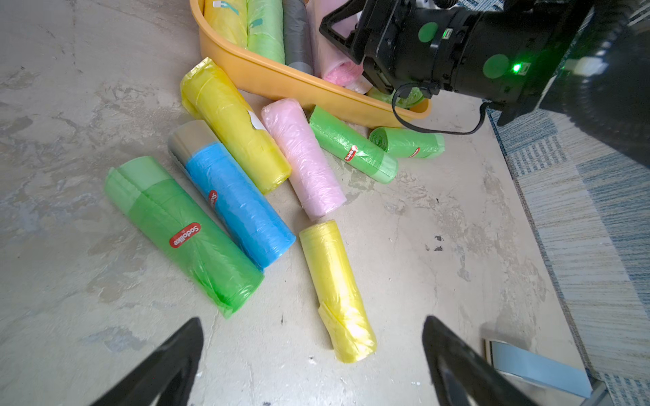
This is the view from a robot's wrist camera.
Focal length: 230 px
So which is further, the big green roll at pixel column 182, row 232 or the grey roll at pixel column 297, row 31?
Seen from the camera, of the big green roll at pixel column 182, row 232 and the grey roll at pixel column 297, row 31 the further one is the grey roll.
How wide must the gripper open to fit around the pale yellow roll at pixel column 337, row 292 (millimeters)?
The width across the pale yellow roll at pixel column 337, row 292 works out to 43 millimeters.
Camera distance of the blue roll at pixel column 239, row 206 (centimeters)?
The range from the camera to the blue roll at pixel column 239, row 206 is 21.1 centimeters.
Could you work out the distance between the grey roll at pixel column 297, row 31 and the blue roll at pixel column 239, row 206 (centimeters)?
The actual distance between the grey roll at pixel column 297, row 31 and the blue roll at pixel column 239, row 206 is close to 23.5 centimeters.
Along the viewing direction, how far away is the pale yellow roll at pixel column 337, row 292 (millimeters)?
The pale yellow roll at pixel column 337, row 292 is at a depth of 231 millimeters.
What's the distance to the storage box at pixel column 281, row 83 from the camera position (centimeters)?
The distance from the camera to the storage box at pixel column 281, row 83 is 26.2 centimeters.
